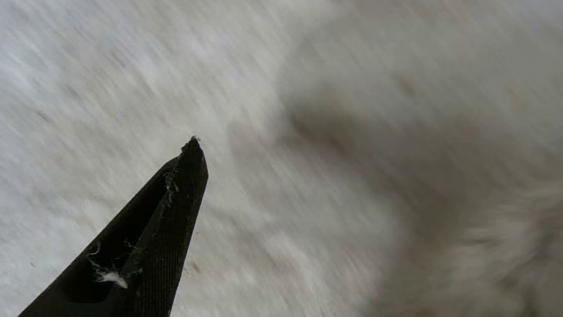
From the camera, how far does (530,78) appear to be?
13.1 cm

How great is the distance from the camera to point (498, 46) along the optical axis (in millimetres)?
129

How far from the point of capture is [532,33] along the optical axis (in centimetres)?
12.3

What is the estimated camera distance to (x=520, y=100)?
13.4 centimetres

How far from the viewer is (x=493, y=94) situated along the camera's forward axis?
137 millimetres

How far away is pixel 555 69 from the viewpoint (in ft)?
0.415
